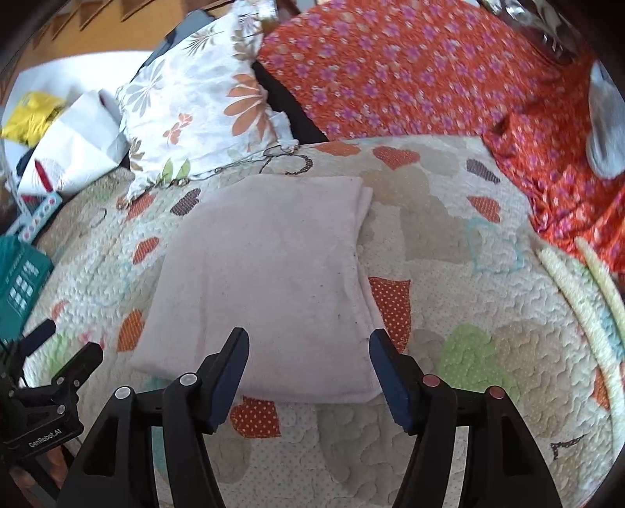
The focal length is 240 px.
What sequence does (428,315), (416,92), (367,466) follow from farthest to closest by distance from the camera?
(416,92), (428,315), (367,466)

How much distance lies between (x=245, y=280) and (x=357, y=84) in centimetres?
46.9

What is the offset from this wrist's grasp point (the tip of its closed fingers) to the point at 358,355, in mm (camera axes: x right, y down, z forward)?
(34, 25, 33)

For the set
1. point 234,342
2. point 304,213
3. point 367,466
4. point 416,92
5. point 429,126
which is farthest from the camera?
point 429,126

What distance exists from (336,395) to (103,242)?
528 millimetres

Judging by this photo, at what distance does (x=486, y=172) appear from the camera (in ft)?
1.066

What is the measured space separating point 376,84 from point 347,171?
252 mm

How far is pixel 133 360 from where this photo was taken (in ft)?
0.534

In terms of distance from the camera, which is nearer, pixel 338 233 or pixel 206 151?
pixel 338 233

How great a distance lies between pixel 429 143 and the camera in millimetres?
404

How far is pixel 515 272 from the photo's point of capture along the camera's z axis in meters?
0.206

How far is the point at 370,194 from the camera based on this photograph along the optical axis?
306 mm

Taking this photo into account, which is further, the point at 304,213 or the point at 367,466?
the point at 304,213

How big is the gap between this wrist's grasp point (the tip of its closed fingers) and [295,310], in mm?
57

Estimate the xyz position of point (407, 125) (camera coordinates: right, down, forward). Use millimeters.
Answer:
(223, -326, 443)

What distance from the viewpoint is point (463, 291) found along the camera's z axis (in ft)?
0.681

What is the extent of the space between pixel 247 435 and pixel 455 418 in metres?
0.153

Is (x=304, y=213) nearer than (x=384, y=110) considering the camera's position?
Yes

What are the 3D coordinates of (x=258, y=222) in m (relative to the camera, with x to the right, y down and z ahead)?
(-0.053, -0.049, 0.247)

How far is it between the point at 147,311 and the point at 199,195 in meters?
0.246

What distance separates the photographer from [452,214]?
275 millimetres

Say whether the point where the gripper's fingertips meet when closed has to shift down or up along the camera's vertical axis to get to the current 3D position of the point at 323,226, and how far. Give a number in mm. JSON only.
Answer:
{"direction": "up", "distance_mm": 79}

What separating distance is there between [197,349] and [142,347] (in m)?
0.068

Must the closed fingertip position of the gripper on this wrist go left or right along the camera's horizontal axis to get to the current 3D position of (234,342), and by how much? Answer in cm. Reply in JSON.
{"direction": "left", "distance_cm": 3.3}

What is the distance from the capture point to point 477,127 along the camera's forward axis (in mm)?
400

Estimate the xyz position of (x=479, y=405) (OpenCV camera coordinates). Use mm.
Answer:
(61, 49, 59)

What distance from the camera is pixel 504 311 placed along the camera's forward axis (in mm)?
183
